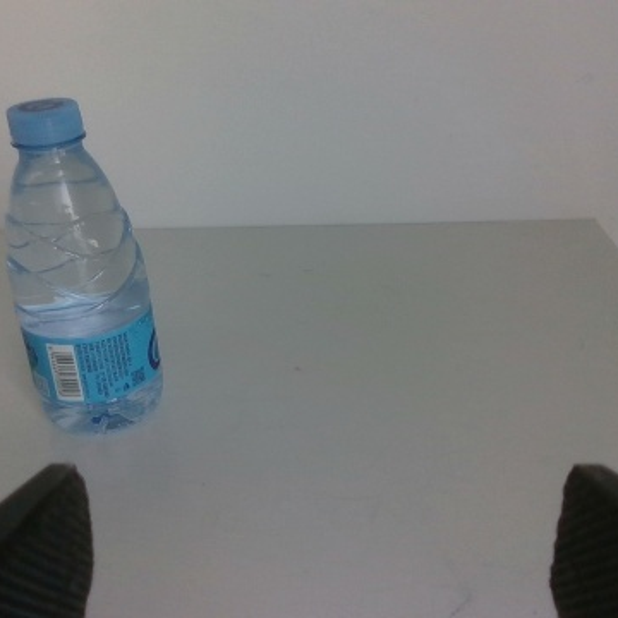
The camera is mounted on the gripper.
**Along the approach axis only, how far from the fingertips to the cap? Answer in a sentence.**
Along where the gripper points, the separation between its tips and the cap is 24.0 cm.

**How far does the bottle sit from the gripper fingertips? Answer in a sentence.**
The gap from the gripper tips to the bottle is around 27.0 cm.

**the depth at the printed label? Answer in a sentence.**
In this image, the depth of the printed label is roughly 38.5 cm.

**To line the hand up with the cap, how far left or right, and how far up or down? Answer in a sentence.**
You point straight at the cap after moving 10.9 cm to the left and 3.4 cm up.

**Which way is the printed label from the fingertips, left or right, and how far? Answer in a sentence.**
The sideways correction needed to align the end effector with the printed label is 10.2 cm to the left.

